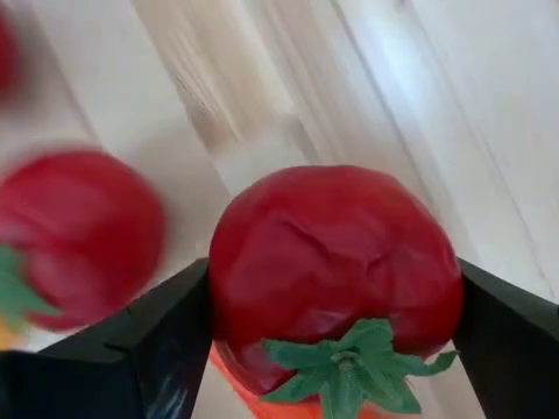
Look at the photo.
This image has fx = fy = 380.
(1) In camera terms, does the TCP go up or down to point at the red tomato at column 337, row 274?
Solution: up
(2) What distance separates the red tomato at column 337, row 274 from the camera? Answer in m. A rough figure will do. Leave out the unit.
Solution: 0.08
